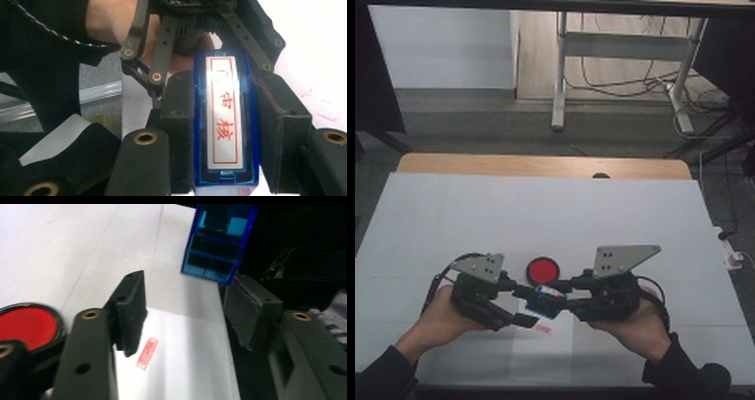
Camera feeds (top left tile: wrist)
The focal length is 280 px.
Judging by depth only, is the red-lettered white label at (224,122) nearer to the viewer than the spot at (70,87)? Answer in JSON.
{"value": true}
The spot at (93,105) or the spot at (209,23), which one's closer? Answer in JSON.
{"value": "spot at (209,23)"}
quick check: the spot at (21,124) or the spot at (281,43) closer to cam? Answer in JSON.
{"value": "spot at (281,43)"}
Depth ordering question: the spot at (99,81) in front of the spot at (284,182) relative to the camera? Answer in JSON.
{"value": false}
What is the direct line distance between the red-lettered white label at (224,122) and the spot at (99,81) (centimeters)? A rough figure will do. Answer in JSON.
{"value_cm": 153}
